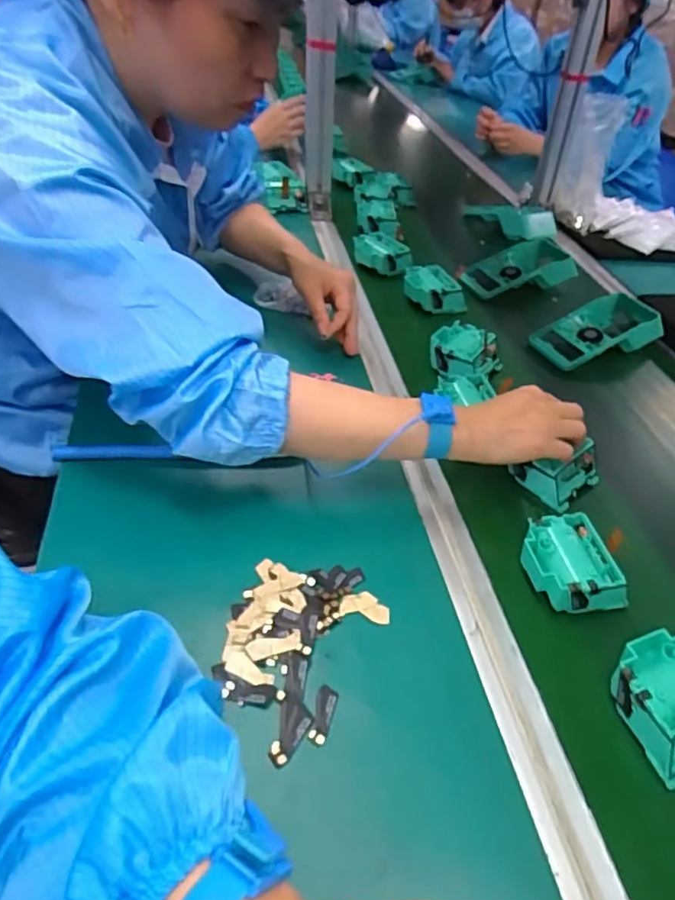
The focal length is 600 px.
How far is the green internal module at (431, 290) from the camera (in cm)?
84.2
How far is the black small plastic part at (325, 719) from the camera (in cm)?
38.5
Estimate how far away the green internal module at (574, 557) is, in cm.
48.8
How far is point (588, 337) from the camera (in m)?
0.80
